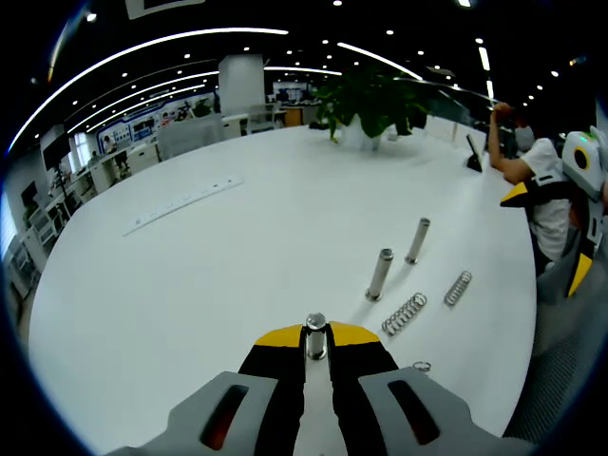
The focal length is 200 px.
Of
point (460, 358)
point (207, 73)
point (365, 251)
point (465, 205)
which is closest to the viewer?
point (460, 358)

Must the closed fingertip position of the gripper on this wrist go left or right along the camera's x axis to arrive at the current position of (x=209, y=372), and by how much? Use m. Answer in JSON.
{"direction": "left", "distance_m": 0.090}

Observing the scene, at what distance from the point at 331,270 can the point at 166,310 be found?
0.635 ft

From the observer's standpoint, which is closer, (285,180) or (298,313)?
(298,313)

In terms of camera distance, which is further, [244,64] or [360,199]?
[244,64]

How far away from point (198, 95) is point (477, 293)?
687.4 centimetres

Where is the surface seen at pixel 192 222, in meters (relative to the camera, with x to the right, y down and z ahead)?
(-0.203, -0.014, 0.299)

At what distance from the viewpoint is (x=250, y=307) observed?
18.1 cm

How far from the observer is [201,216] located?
1.035 ft

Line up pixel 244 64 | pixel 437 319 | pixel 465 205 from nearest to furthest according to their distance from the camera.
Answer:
pixel 437 319, pixel 465 205, pixel 244 64

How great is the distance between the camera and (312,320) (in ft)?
0.368

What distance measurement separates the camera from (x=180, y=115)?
14.122 ft

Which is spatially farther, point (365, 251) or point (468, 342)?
point (365, 251)

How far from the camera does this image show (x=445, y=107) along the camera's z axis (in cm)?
385.6

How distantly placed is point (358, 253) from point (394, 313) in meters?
0.092

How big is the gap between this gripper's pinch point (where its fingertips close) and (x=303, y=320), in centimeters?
6.1

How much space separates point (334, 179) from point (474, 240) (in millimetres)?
303

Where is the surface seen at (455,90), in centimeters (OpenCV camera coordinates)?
(393.2, -384.9, 344.8)

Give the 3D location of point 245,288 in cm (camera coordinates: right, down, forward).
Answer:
(-7.0, 6.1, 19.9)

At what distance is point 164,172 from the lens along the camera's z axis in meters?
0.557

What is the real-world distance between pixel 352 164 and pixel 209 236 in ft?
1.273

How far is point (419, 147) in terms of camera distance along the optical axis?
752 millimetres

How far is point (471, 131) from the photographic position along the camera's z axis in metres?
0.893

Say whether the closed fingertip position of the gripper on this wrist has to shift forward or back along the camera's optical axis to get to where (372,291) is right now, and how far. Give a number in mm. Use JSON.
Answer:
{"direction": "forward", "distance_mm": 64}

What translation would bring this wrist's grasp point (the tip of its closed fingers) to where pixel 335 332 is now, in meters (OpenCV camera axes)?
(0.008, -0.008, -0.024)

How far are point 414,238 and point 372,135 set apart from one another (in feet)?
1.415

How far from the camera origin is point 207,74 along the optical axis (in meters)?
3.978
